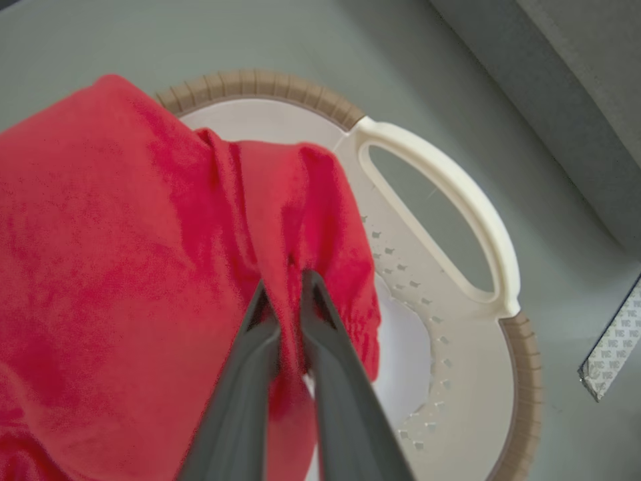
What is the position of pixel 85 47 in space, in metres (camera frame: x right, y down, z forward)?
(-0.216, -0.179, 0.278)

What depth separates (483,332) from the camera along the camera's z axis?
175mm

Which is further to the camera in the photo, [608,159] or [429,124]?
[429,124]

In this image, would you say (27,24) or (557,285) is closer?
(27,24)

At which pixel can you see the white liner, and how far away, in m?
[404,355], 0.217 m

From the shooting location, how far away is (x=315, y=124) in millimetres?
169

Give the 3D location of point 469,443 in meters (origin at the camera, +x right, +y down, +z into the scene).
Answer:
(0.077, 0.104, 0.169)

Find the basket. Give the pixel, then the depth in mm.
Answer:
(258, 83), 154 mm

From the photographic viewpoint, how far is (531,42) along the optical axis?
0.923ft

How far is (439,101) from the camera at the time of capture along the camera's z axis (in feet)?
1.215

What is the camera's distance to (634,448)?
14.18 inches

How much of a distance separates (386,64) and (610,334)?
38.4 centimetres

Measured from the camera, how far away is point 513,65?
0.310 m

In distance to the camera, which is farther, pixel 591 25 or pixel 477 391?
pixel 591 25

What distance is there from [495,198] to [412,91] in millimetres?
144

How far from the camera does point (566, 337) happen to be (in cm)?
36.1

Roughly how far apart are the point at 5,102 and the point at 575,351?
1.980 feet

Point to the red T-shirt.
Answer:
[58,267]

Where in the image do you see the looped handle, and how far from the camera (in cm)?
(458, 201), 15.1 cm

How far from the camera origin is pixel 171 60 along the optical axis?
0.299 meters

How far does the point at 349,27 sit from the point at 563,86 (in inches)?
8.26
